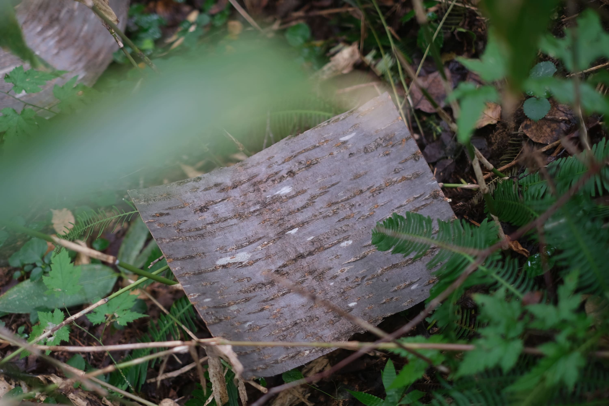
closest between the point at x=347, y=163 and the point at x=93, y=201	the point at x=347, y=163
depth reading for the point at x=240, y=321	0.495 meters
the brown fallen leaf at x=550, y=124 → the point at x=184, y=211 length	0.437 meters
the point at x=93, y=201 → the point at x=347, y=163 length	0.404 meters
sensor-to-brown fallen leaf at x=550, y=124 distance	0.539 meters
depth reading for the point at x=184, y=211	0.494 meters
